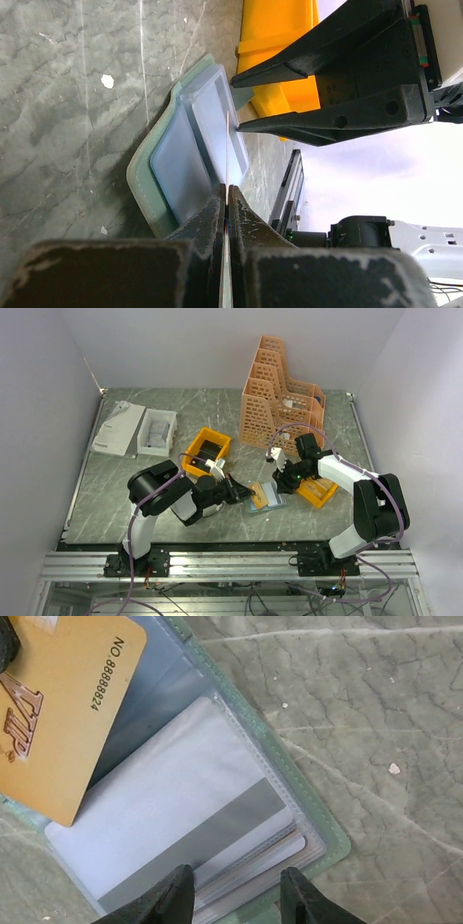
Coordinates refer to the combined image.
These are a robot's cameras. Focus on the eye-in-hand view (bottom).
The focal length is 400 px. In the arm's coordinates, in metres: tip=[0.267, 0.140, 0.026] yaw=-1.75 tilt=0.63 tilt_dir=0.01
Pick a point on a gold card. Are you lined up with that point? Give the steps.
Gold card: pixel (31, 715)
Spot straight below the gripper: (244, 869)
Error right in the image: about -0.066 m
Error up in the image: about 0.054 m
Image right, in the arm's axes = (cos(yaw), sin(yaw)) = (cos(-1.75), sin(-1.75)) = (-0.178, -0.984)
Image up, in the arm's axes = (-sin(yaw), cos(yaw)) = (0.984, -0.178)
Move = error right * image right + error up * image up = -0.066 * (-0.178, -0.984) + 0.054 * (0.984, -0.178) = (0.065, 0.055) m
Target = tip + move = (0.267, 0.140) + (0.065, 0.055) = (0.332, 0.195) m
Distance to move = sqrt(0.065^2 + 0.055^2) = 0.085 m
Lined up (within 0.02 m)? 0.085 >= 0.02, so no
